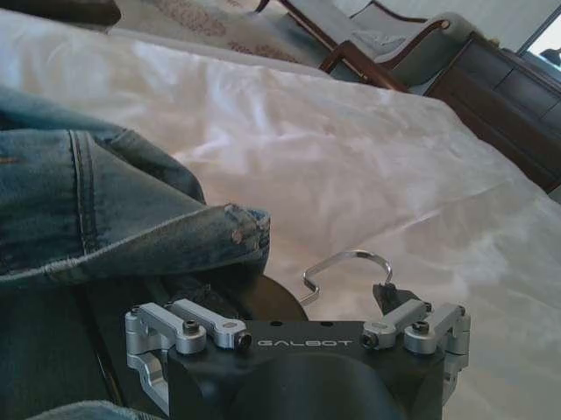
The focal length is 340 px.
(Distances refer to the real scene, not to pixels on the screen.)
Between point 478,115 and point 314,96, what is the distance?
2.289 meters

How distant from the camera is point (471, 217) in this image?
676mm

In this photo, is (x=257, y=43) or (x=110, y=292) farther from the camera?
(x=257, y=43)

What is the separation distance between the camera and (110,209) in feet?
0.745

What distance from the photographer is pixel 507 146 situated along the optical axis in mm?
2392

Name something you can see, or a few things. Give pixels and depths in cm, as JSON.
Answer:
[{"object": "hook", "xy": [362, 255], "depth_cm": 44.6}, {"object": "denim collar", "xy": [132, 227], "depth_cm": 23.3}]

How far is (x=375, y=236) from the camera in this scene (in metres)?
0.473

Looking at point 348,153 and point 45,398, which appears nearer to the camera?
point 45,398

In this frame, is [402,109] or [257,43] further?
[257,43]

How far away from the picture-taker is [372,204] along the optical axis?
51.1 centimetres

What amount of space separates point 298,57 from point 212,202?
3.032 metres

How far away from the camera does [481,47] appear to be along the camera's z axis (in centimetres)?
239.4

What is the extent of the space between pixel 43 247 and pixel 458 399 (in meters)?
0.400

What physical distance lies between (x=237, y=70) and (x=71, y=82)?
290 mm

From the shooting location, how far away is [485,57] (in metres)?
2.392

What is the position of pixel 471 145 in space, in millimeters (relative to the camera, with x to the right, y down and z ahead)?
(610, -208, 1067)

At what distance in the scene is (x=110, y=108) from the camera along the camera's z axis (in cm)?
40.4

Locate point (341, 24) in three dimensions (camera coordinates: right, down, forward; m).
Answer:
(0.572, -1.663, 3.005)
